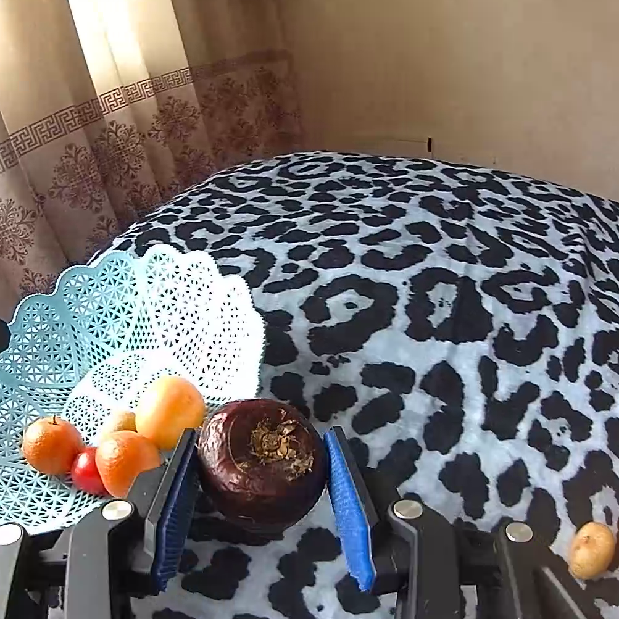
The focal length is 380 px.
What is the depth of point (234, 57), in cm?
105.4
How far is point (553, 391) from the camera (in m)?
0.188
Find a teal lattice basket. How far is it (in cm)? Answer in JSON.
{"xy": [120, 321], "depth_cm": 28.8}
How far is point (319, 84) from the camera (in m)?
1.357
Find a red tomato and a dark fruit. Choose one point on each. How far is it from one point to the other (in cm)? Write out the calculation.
Red tomato: pixel (86, 477), depth ~ 19.2 cm
Dark fruit: pixel (264, 461), depth ~ 10.6 cm
Offset across the image ~ 11.1 cm
Depth offset = 19.2 - 10.6 = 8.6 cm
Distance = sqrt(offset across the image**2 + depth offset**2) = sqrt(11.1**2 + 8.6**2) = 14.0 cm
